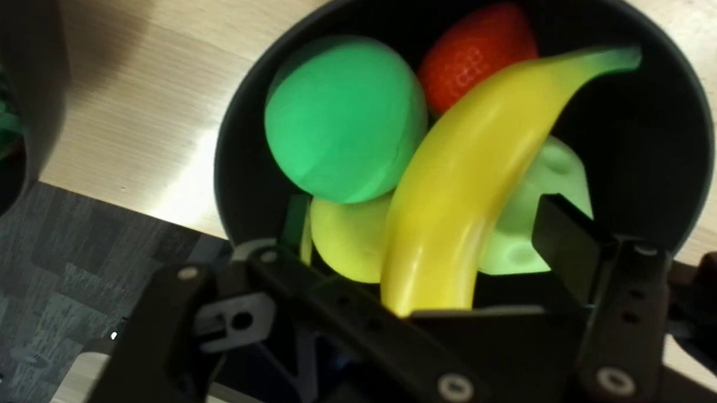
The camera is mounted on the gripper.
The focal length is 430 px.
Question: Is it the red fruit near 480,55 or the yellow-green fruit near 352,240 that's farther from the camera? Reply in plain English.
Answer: The yellow-green fruit sits farther back.

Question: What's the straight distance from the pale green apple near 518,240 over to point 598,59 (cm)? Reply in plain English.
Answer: Around 6.6 centimetres, point to point.

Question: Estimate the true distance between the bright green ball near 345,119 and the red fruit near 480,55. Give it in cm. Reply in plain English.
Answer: I'd say 5.2 centimetres.

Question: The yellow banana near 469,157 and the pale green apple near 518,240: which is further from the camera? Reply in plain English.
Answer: Farther: the pale green apple

